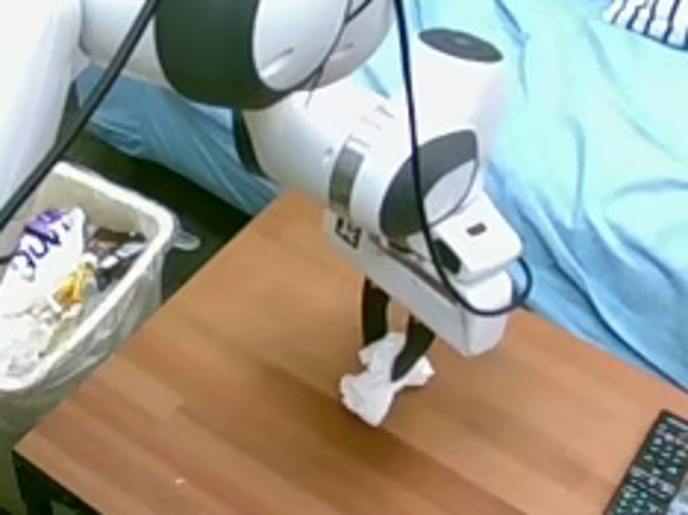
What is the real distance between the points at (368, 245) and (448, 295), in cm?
9.8
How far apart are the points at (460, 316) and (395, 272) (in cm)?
7.9
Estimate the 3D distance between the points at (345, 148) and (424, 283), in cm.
19.5
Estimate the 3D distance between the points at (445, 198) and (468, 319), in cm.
13.6
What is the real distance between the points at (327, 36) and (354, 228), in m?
0.583
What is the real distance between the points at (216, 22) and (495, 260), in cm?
53.6
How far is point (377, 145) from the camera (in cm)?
83.9
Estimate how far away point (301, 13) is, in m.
0.466
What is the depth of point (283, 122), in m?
0.875
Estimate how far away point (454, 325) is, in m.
0.975
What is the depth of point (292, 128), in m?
0.873
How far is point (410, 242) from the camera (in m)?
0.957
